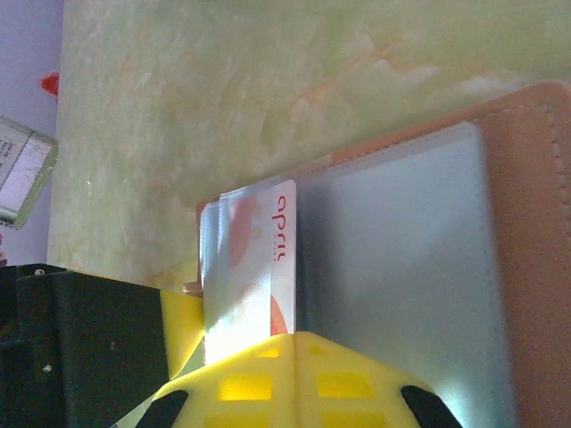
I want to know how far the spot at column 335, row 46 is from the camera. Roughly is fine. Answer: around 124 mm
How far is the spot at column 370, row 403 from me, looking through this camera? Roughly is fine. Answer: around 59 mm
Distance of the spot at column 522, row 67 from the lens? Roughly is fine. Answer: around 83 mm
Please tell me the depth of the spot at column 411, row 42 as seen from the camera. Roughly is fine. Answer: around 103 mm
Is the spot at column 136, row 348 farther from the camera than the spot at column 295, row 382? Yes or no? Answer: yes
